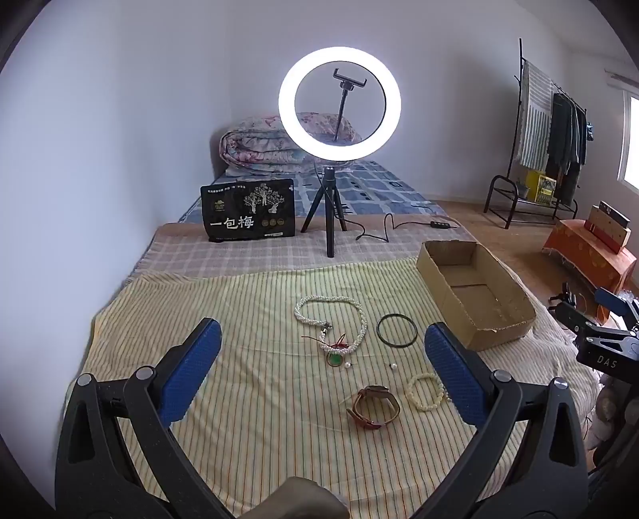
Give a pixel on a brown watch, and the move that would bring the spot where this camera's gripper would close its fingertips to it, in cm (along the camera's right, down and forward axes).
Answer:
(374, 407), offset (6.8, 16.2, 13.1)

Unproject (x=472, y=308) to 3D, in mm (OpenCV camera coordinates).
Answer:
(292, 108, 400)

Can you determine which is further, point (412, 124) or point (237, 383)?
point (412, 124)

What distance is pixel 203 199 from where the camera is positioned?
54.5cm

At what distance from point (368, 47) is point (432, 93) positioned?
1.961 ft

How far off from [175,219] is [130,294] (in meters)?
0.405

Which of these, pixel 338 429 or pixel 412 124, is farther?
pixel 412 124

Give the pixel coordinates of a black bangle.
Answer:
[396, 330]

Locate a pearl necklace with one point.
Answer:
[332, 319]

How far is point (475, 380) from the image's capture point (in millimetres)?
60

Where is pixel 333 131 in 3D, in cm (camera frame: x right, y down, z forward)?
(6.4, -59.2, 111.2)

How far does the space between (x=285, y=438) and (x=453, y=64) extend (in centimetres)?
227.4

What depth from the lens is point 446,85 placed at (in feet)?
4.594

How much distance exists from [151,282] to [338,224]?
1.656 ft

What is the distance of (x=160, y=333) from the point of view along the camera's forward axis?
12.88 inches

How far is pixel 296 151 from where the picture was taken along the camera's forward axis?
3.903 ft

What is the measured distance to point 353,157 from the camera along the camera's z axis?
50.8 centimetres

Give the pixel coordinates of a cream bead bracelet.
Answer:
(425, 392)

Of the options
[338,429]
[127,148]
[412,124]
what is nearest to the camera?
[338,429]

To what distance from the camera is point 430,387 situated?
28.1 centimetres

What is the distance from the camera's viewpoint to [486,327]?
35.4 cm
